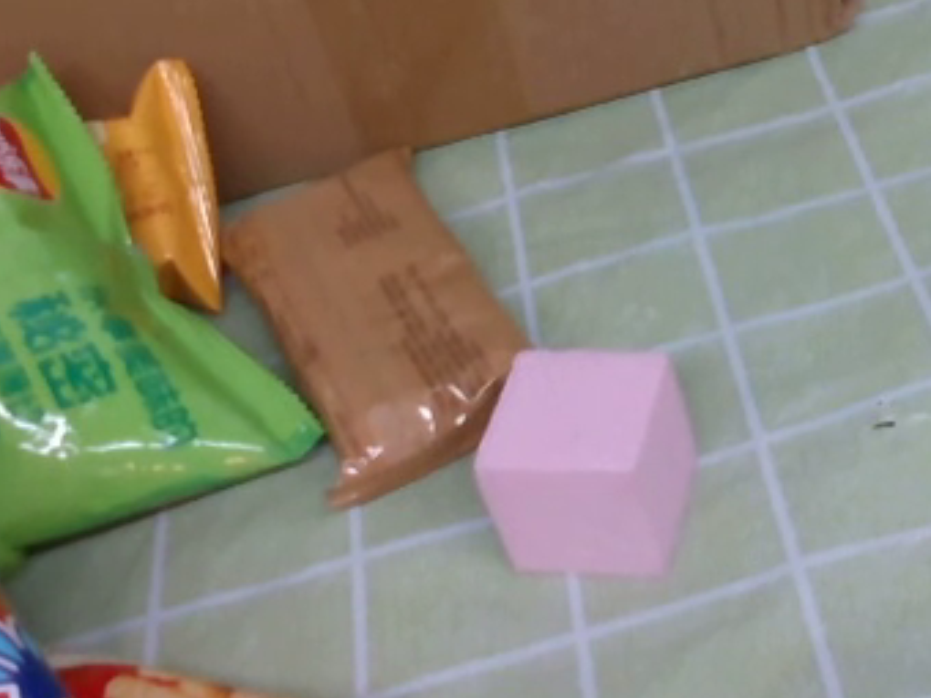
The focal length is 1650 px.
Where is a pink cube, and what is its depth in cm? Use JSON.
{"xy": [587, 447], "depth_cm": 35.5}
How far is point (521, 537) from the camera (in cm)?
37.0
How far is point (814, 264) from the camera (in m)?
0.437
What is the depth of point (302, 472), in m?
0.418
